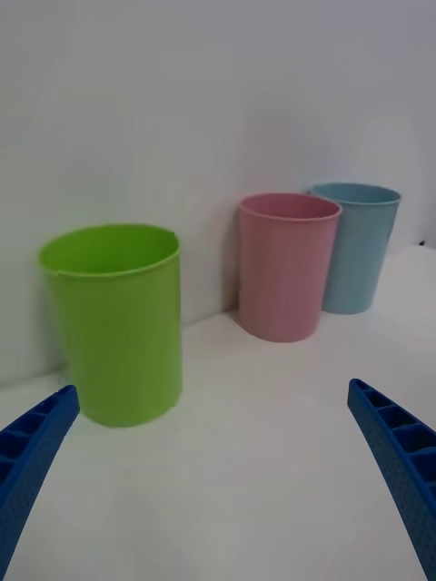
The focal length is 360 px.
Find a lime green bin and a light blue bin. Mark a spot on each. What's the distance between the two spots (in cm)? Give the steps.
Lime green bin: pixel (115, 323), depth ≈ 37.7 cm
Light blue bin: pixel (357, 245), depth ≈ 62.4 cm
Offset across the image ≈ 37.1 cm
Depth offset = 62.4 - 37.7 = 24.7 cm
Distance = √(offset across the image² + depth offset²) = √(37.1² + 24.7²) = 44.6 cm
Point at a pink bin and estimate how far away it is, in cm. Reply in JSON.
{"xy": [287, 265], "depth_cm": 54.9}
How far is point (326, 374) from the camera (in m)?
0.539
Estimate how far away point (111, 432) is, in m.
0.448
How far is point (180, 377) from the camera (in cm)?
49.6
